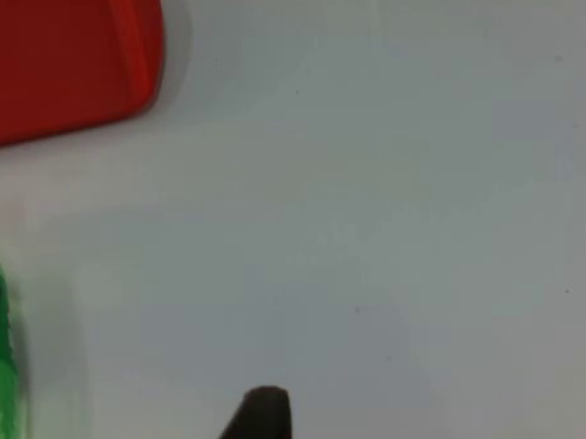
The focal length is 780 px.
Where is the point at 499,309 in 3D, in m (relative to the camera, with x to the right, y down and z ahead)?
(0.122, 0.053, 0.460)

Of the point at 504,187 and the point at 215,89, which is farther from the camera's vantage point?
the point at 215,89

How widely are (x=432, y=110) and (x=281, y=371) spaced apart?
240 mm

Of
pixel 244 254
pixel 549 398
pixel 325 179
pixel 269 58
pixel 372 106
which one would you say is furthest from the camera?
pixel 269 58

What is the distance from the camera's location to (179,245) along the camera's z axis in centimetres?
50.3

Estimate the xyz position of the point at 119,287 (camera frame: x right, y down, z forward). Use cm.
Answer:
(-10.6, 4.2, 48.4)

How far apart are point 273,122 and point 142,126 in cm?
9.5

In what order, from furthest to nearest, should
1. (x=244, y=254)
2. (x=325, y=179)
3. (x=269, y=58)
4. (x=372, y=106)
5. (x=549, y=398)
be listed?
(x=269, y=58) > (x=372, y=106) > (x=325, y=179) > (x=244, y=254) > (x=549, y=398)

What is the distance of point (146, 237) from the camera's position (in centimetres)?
50.9

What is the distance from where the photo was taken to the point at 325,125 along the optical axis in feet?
1.87

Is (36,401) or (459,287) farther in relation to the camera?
(459,287)

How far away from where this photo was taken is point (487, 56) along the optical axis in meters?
0.61

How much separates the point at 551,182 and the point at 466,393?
0.17 metres

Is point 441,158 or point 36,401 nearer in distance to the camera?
point 36,401

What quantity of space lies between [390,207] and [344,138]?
0.07 m

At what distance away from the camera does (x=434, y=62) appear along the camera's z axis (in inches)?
24.03

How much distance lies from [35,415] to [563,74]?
0.44m

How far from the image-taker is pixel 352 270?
484 millimetres

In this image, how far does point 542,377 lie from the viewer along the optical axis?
1.413 feet

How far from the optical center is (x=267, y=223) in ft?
1.68

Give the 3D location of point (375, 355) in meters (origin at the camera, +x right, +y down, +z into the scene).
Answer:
(0.047, 0.078, 0.444)

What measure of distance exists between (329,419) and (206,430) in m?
0.07

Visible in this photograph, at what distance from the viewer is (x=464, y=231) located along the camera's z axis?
1.641ft
